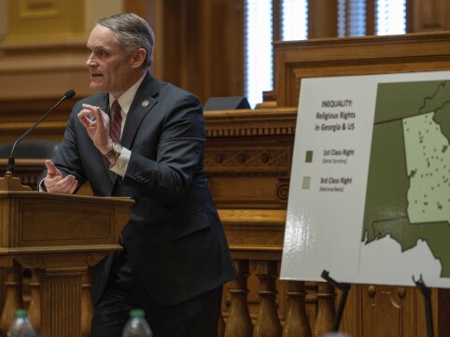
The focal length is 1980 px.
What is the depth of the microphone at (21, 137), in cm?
568.1
